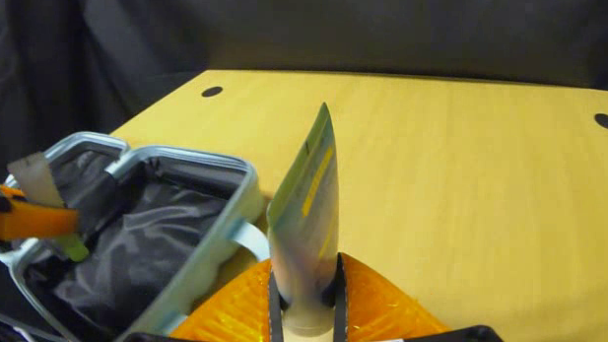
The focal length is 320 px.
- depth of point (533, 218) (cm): 31.4
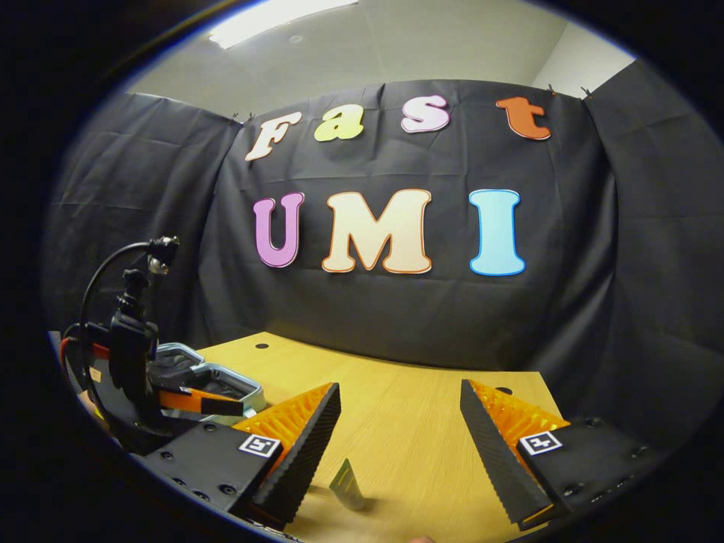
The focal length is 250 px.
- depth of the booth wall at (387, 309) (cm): 75.7
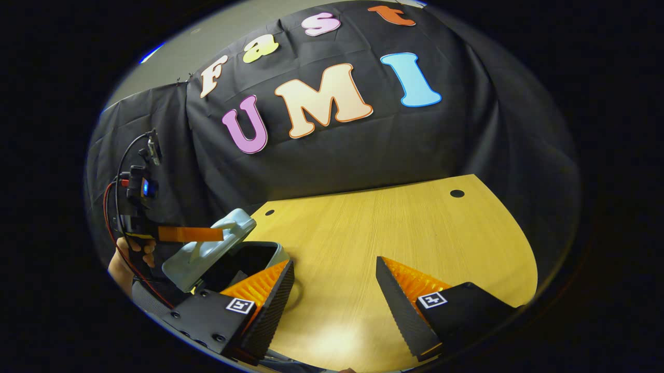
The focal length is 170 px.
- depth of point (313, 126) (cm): 64.4
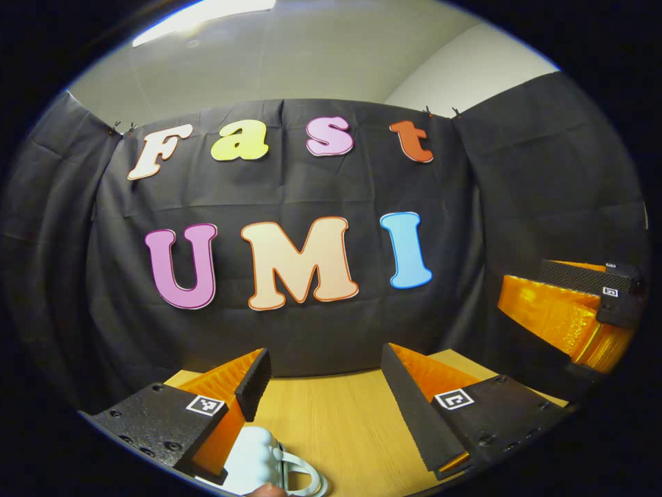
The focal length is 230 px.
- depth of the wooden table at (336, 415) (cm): 42.2
